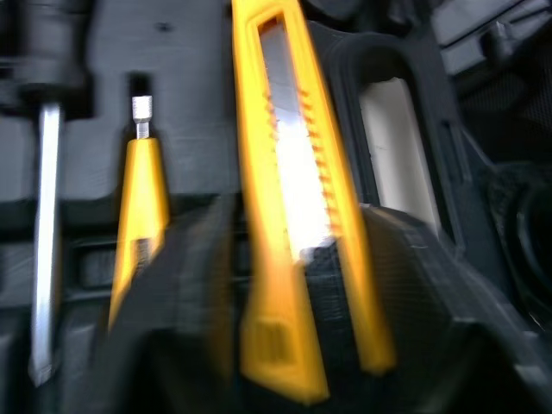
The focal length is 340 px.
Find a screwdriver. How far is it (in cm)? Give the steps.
Position in the image: (144, 206)
Edges: (121, 209), (168, 214)
Size in pixels = √((168 - 121)² + (214 - 209)²) = 47 px
Real size ≈ 1.4 cm
Distance = focal length × real size / size in pixels = 340 × 1.4 / 47 = 10.1 cm
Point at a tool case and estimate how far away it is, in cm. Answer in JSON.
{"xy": [447, 299], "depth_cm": 5.9}
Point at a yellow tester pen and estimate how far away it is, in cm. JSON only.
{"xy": [302, 204], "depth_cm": 9.1}
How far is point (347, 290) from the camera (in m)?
0.08
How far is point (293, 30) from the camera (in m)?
0.10
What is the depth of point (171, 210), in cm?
10.1
